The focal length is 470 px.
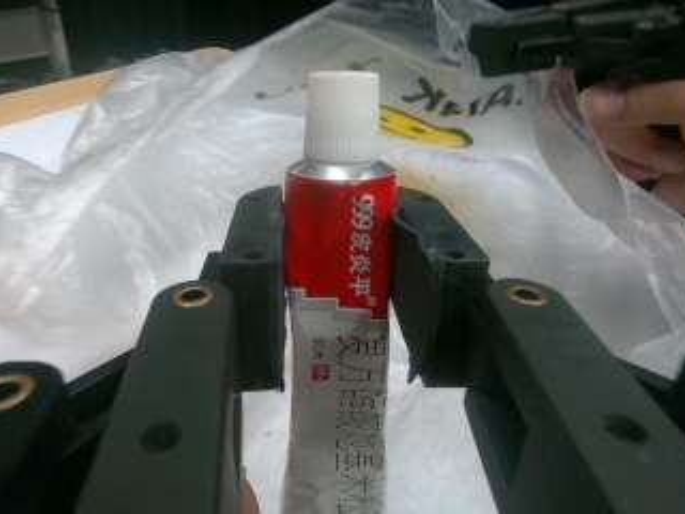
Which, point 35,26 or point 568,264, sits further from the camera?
point 35,26

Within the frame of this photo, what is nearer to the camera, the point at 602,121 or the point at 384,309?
the point at 384,309

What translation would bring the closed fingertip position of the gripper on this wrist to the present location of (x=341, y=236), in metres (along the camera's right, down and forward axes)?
(0.002, 0.000, -0.012)

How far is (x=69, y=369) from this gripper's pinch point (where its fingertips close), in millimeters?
175

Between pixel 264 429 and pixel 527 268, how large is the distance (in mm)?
224

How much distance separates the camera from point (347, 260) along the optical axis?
97 mm

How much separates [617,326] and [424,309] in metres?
0.28

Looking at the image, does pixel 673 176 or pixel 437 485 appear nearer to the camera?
pixel 437 485

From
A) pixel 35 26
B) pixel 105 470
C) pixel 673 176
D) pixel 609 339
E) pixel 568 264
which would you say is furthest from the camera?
pixel 35 26

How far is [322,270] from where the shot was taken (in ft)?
0.32

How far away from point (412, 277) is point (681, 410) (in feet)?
0.15

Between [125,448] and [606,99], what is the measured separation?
9.45 inches

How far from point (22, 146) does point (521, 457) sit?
1.310 ft

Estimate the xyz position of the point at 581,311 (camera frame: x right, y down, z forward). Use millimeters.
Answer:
(157, 36, 317)

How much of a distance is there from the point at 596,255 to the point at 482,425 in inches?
13.33

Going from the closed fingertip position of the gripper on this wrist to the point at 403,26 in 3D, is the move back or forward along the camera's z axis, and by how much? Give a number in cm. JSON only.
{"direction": "forward", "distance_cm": 10.3}

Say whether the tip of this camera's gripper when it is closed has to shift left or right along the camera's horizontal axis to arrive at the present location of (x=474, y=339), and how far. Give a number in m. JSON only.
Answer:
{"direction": "right", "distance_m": 0.025}

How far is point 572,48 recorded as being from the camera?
210 millimetres

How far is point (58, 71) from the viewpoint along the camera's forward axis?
5.124 feet

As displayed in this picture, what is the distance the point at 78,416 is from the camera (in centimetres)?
6.4

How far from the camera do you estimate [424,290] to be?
0.277 feet

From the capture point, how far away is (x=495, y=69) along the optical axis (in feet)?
0.70

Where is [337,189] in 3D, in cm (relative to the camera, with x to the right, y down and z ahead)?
(-0.1, -1.3, 9.1)

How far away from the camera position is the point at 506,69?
0.21 meters

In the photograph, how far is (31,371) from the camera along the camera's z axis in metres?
0.06

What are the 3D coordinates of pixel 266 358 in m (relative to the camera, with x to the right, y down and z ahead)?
(-0.014, 0.018, 0.084)

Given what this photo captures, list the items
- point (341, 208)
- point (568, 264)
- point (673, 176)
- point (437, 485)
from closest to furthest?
point (341, 208), point (437, 485), point (673, 176), point (568, 264)
